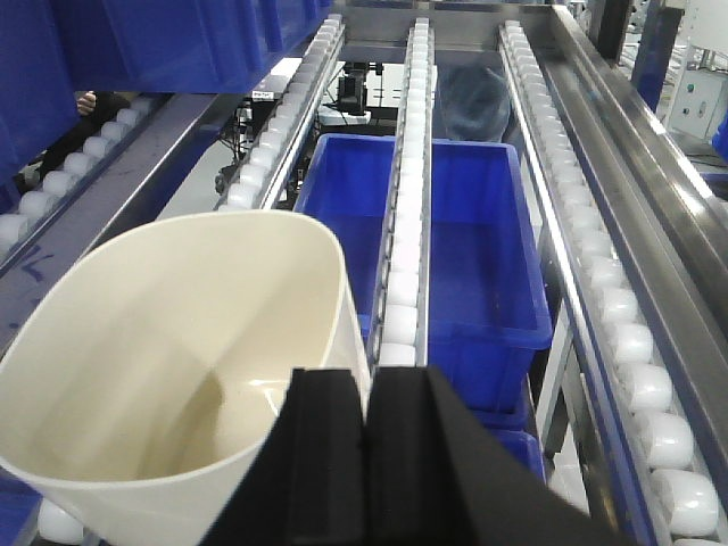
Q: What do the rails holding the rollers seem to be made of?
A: Metal
Q: Using depth, how far is the white bin at (172, 354) from the open blue crate at (484, 262)? Measure in metres.
A: 0.805 m
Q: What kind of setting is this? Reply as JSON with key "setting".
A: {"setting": "roller rack with storage bins"}
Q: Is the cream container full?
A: No, it looks empty.
